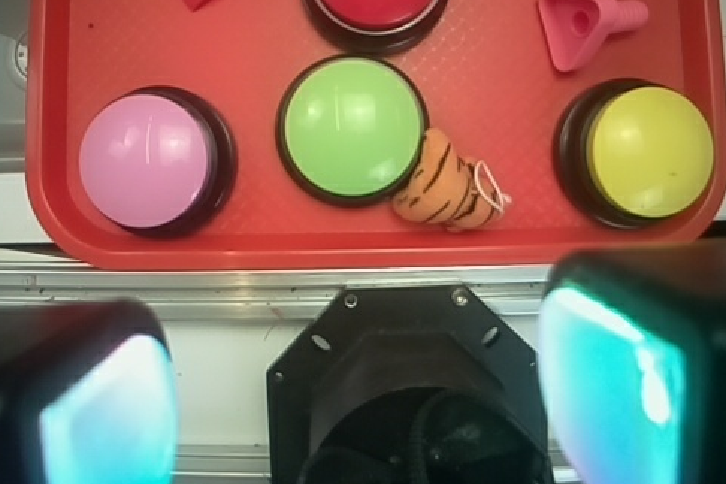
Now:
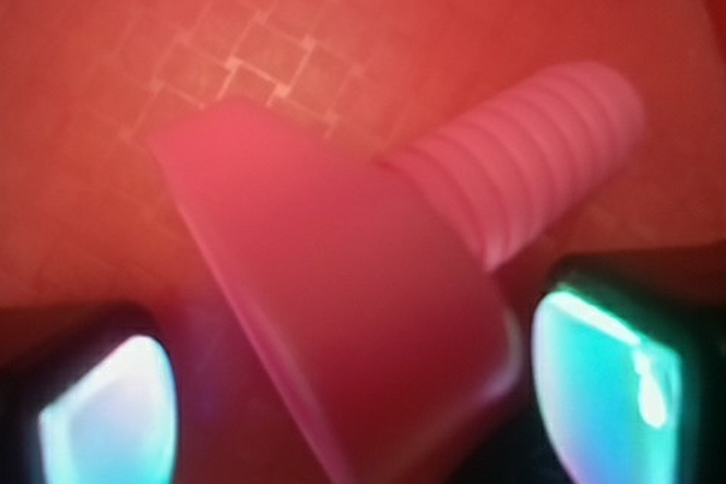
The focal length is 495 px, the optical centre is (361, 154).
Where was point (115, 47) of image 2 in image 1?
out of view
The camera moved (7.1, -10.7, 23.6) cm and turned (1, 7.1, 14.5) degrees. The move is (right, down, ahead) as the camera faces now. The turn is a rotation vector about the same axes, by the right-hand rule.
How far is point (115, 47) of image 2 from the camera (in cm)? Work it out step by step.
Same point in image 1: out of view, so can't triangulate
Depth by eye ≈ 7.2 cm
